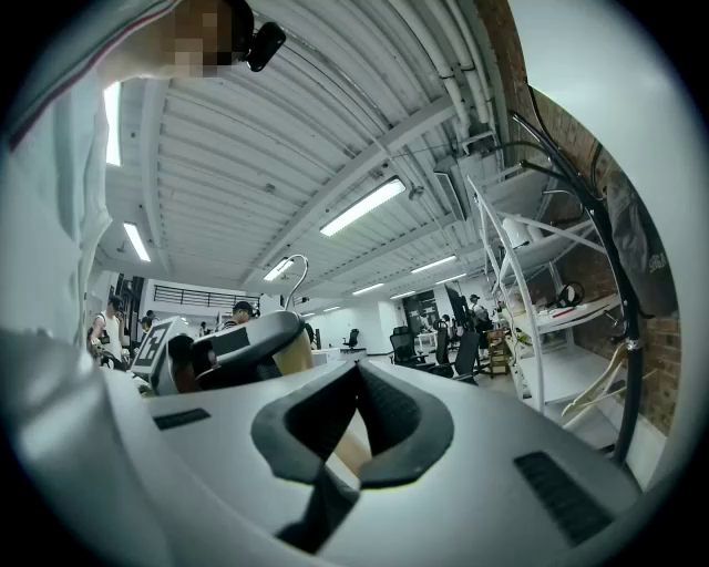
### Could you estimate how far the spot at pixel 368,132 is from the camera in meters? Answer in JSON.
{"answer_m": 1.13}

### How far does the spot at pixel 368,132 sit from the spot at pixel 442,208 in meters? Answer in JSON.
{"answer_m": 2.04}

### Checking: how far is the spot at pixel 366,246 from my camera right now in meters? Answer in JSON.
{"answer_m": 3.61}

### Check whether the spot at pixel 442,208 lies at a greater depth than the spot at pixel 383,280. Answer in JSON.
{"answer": false}

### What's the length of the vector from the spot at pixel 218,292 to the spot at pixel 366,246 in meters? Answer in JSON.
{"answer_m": 4.17}

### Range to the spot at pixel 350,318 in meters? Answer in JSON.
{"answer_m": 5.00}

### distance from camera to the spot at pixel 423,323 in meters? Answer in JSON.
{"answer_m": 4.52}

